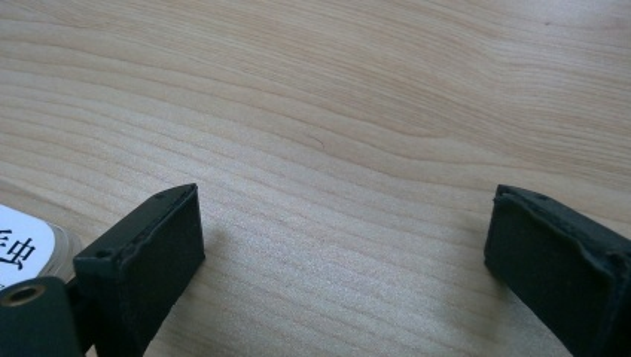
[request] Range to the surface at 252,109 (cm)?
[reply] about 12.4 centimetres
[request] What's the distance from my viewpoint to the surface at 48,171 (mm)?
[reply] about 112 millimetres
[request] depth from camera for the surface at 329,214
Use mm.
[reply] about 104 millimetres
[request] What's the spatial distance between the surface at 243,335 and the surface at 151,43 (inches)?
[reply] about 5.0 inches
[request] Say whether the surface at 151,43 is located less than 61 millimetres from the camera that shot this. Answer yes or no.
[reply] no
